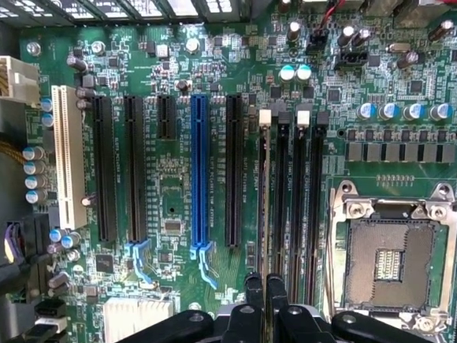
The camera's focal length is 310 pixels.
(1) In a photo editor, should I drag the empty processor socket right or left to bring it horizontally closer to the white latch?
Solution: Left.
(2) If the empty processor socket were shoved to the right across the picture, would it head toward the edge or the middle?
Solution: The edge.
